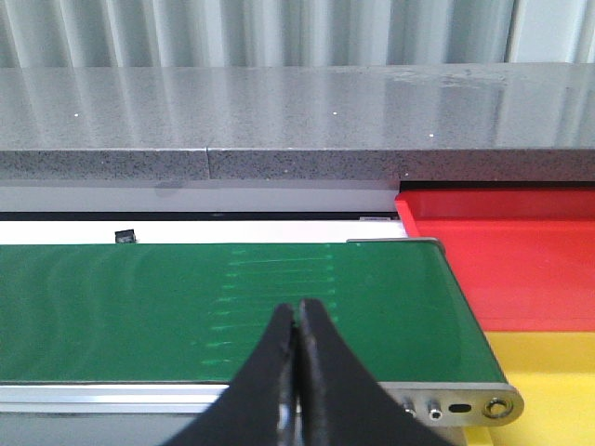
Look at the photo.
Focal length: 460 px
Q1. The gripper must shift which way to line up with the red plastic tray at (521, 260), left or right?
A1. Right.

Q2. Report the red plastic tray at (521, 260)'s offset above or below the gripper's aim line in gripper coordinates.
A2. 13.8 cm down.

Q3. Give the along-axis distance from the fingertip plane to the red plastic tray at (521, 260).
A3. 32.3 cm.

